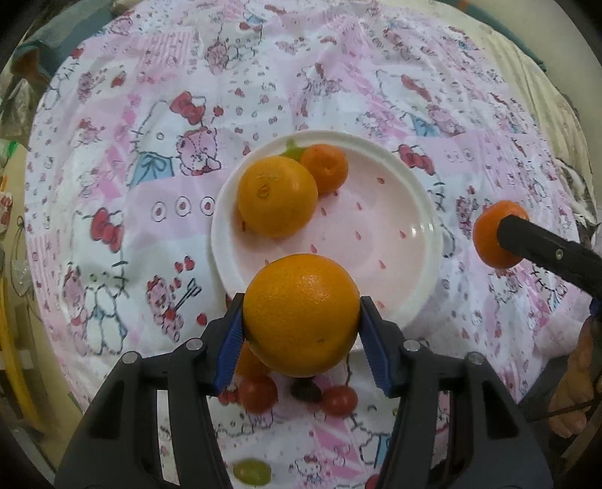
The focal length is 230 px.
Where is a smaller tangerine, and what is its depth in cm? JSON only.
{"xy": [324, 168], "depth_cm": 19.0}
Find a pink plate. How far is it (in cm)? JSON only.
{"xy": [376, 233], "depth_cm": 21.1}
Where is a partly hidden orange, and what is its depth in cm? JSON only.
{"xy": [248, 363], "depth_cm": 13.9}
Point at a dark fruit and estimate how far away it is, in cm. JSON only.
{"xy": [306, 391], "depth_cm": 15.4}
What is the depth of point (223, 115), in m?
0.208
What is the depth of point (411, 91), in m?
0.265
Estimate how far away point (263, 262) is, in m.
0.190
